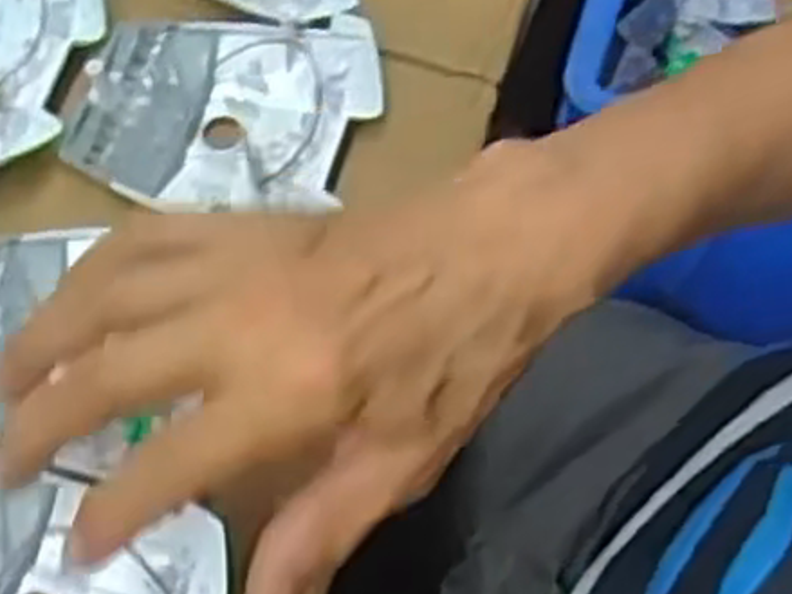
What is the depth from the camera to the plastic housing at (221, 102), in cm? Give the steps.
Edge pixels: (65, 114), (384, 108)
Actual size across the view: about 12.3 cm
Size in the image = sqrt((384 - 65)^2 + (114 - 108)^2) = 319 px
Focal length: about 1270 px
Distance = focal length * actual size / size in the image = 1270 * 12.3 / 319 = 49.0 cm
